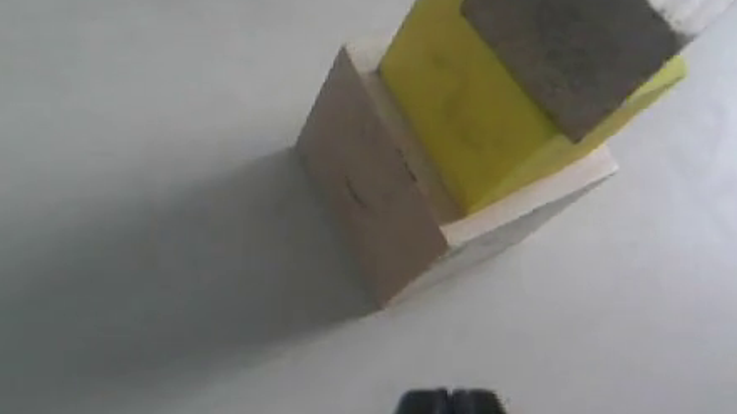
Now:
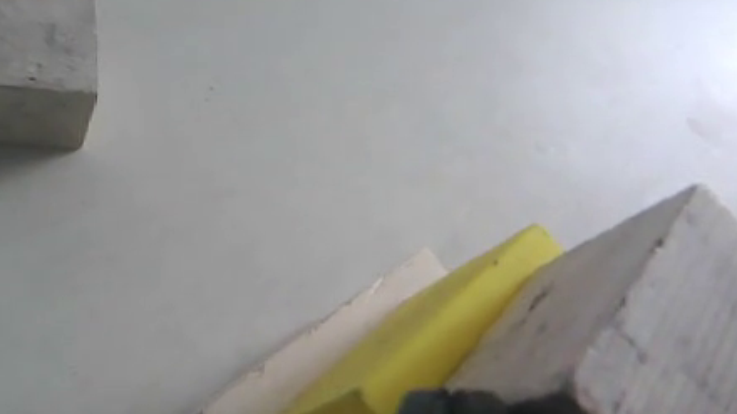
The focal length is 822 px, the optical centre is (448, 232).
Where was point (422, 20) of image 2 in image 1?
out of view
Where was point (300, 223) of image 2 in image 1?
hidden
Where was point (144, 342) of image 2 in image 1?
[313, 77]
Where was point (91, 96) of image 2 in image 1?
out of view
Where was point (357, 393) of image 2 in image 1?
out of view
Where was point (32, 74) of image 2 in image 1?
out of view
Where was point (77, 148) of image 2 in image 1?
out of view
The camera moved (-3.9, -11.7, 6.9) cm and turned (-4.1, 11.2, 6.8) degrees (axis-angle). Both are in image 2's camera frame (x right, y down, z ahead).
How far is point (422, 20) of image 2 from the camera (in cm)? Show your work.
Same point in image 1: out of view, so can't triangulate
Depth by eye ≈ 37.6 cm
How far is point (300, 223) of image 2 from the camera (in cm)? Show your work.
Same point in image 1: hidden, so can't triangulate
Depth by eye ≈ 31.0 cm
